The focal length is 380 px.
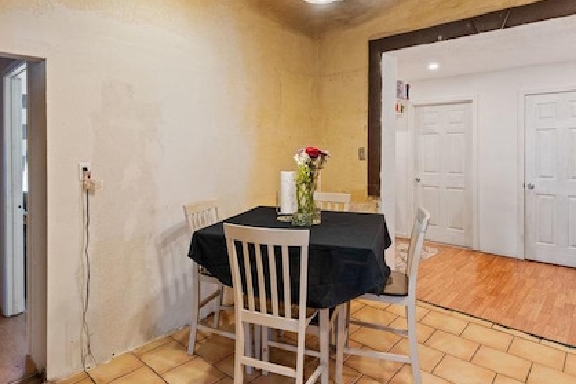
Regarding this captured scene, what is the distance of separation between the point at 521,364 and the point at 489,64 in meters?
3.20

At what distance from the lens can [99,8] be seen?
2088mm

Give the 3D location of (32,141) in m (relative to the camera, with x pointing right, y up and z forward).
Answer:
(-1.48, 0.30, 2.07)

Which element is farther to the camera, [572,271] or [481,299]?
[572,271]

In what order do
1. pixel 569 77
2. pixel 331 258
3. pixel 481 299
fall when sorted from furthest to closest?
pixel 569 77
pixel 481 299
pixel 331 258

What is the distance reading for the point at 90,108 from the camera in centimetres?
211

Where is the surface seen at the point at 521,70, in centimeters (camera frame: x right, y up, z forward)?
(269, 142, 441)

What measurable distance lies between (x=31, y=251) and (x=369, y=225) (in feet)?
6.63

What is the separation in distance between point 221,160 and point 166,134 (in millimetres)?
539

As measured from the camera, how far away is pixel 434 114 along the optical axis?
5.14 metres

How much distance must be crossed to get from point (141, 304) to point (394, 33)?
288 centimetres

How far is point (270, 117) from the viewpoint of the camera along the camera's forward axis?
334 centimetres

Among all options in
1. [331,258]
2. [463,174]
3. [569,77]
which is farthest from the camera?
[463,174]

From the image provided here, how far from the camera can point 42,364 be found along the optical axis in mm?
2175

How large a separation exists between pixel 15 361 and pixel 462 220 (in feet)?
15.8

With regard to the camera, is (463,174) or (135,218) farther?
(463,174)

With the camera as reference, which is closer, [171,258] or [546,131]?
[171,258]

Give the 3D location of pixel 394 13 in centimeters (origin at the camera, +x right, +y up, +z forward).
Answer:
(89, 151, 308)

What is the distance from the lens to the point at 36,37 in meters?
1.86

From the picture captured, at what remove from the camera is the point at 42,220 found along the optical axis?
2.07 metres

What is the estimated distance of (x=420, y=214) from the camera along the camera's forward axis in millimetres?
2200

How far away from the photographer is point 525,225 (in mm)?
4614

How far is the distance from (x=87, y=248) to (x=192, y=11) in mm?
1757
